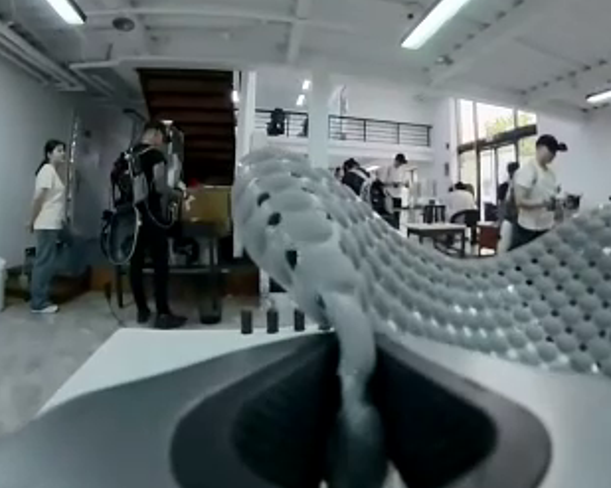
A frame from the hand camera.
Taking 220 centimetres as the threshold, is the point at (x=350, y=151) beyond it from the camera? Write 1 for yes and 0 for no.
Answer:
1
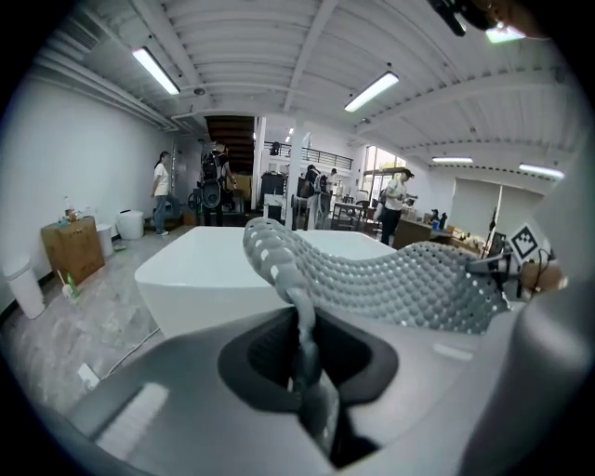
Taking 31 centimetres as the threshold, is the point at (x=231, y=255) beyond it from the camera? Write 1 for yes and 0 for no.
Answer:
1
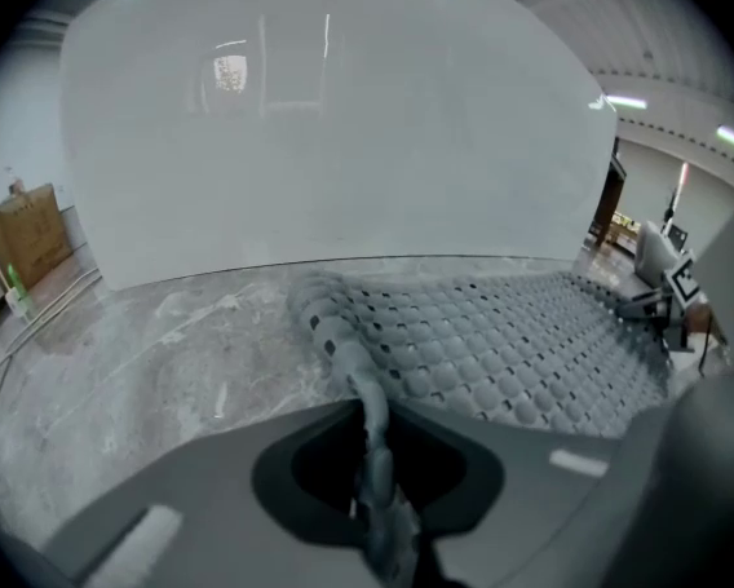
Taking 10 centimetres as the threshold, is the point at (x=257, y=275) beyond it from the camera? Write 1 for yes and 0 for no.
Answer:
1
